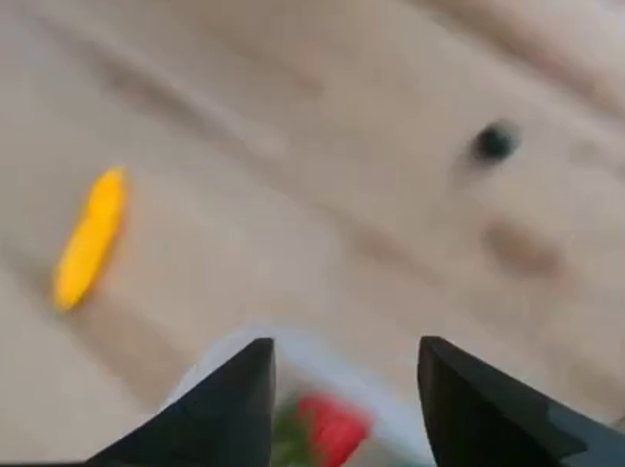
In a left-right flipped copy of this picture, which side would the red berry @ (331, 431) be on relative to the dark berry @ (494, 140), right or left?
=> right
If the red berry @ (331, 431) tows the dark berry @ (494, 140) behind it, which way is the pair heading in the image, left or right?
=> left
